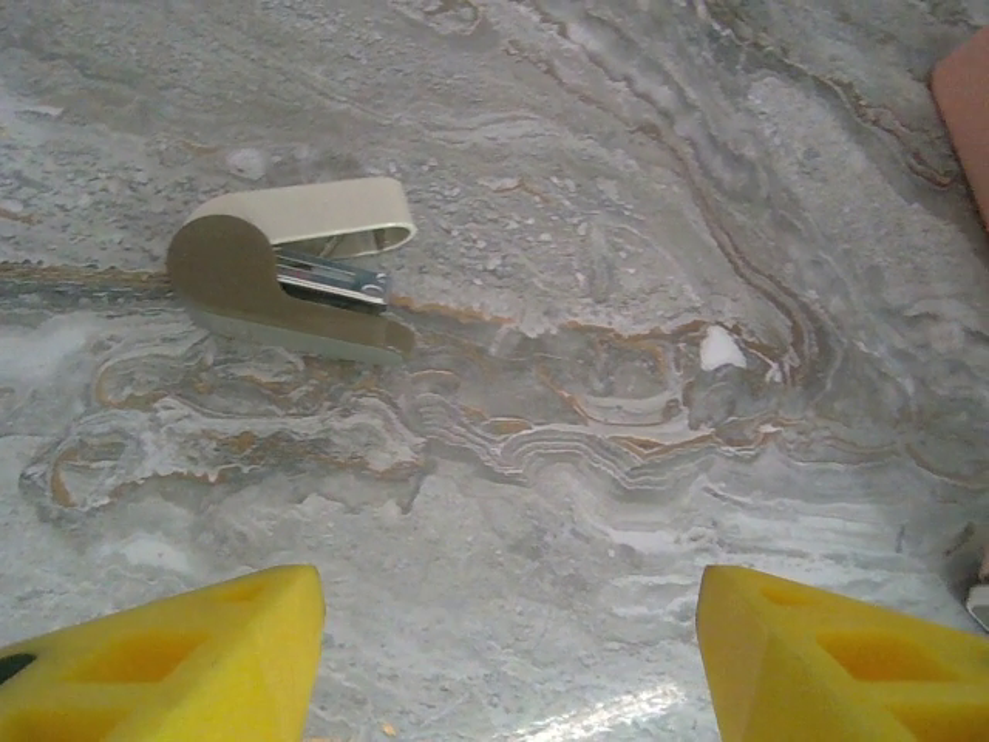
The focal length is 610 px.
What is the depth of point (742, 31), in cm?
26.6
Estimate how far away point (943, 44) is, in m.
0.314
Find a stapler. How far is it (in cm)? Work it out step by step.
Pixel: (258, 274)
Endpoints: (167, 268), (374, 271)
Span in the image = √((374 - 167)² + (271 - 268)²) = 207 px
Actual span ≈ 5.2 cm
Distance from the camera = focal length × actual span / span in the image = 610 × 5.2 / 207 = 15.3 cm
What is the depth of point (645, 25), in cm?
24.7
